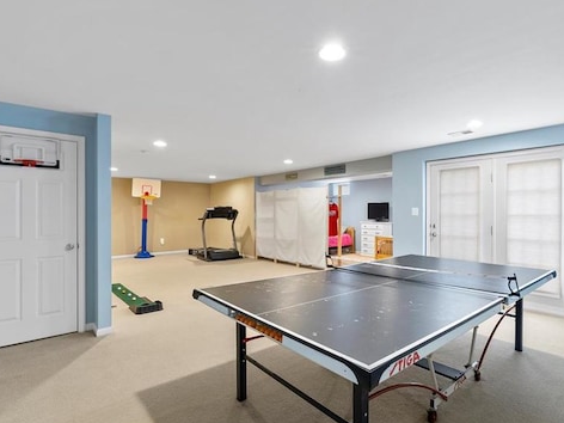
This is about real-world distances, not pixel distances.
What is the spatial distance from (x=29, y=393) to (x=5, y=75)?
234 centimetres

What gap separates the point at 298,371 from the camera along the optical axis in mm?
2624

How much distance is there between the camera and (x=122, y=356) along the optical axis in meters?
3.10

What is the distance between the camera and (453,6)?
1534mm

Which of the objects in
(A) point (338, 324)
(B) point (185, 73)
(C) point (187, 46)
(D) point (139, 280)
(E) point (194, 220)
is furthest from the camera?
(E) point (194, 220)

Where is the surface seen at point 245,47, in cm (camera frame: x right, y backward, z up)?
(-21, -209, 103)

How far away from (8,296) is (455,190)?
17.9 ft

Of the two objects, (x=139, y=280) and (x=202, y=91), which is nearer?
(x=202, y=91)

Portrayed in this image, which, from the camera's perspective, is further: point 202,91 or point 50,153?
point 50,153

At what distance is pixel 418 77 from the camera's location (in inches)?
94.1

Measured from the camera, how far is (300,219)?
7.77 m

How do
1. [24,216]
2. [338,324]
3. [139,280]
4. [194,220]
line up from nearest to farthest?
[338,324], [24,216], [139,280], [194,220]

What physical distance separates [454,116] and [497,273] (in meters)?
1.71

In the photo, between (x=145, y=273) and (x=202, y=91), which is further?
(x=145, y=273)

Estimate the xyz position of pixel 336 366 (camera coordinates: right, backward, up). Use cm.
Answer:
(20, -115, -56)

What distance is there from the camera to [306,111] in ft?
11.0

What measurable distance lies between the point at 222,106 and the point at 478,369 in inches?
127

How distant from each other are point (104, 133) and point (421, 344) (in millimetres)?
3669

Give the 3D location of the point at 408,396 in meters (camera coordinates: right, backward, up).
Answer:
(0.89, -2.17, -1.30)

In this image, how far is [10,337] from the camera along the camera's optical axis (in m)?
3.47

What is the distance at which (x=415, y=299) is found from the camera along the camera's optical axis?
6.15 feet

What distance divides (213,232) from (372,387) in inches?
397

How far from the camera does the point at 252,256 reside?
928 cm
